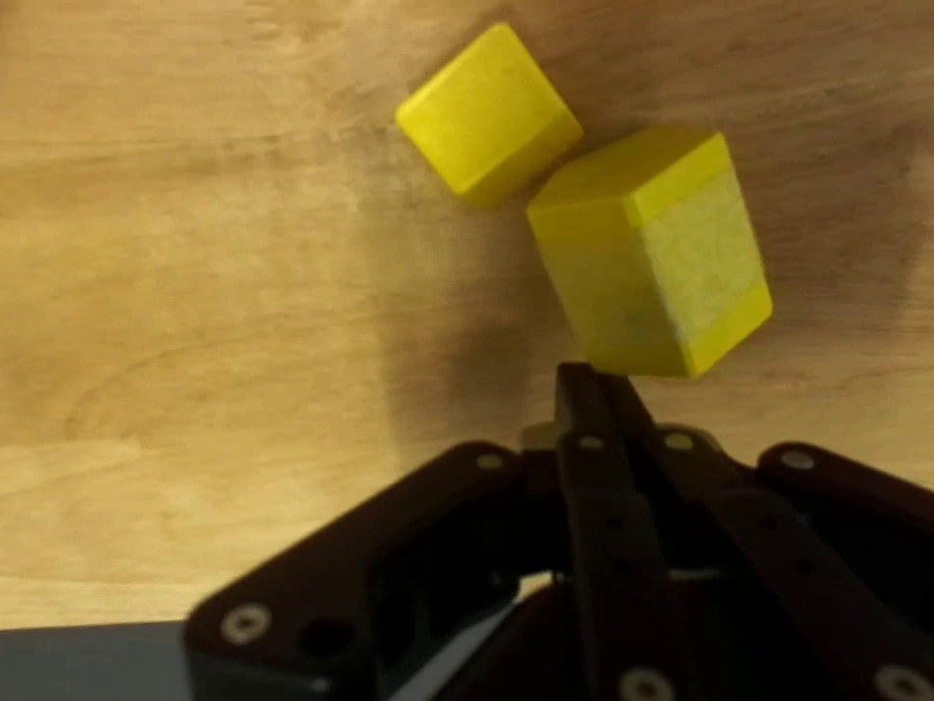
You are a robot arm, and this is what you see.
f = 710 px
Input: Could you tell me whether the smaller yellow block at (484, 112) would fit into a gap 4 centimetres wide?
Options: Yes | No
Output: Yes
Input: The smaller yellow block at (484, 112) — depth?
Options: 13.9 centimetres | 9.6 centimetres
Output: 13.9 centimetres
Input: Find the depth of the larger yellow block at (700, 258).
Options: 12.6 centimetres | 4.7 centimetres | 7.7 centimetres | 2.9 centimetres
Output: 12.6 centimetres
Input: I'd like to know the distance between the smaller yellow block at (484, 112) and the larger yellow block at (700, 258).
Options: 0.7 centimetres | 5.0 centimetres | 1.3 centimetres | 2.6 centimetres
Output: 5.0 centimetres
